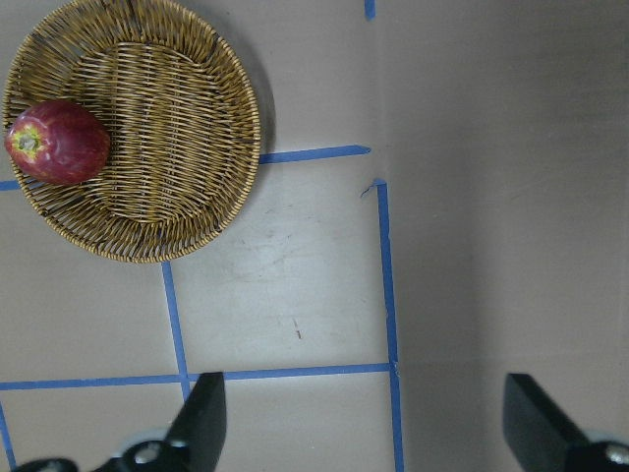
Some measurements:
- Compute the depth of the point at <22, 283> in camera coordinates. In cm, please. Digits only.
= 51.4
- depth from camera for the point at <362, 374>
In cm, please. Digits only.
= 50.9
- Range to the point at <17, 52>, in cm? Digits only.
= 42.5
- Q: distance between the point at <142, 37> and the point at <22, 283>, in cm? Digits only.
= 30.3
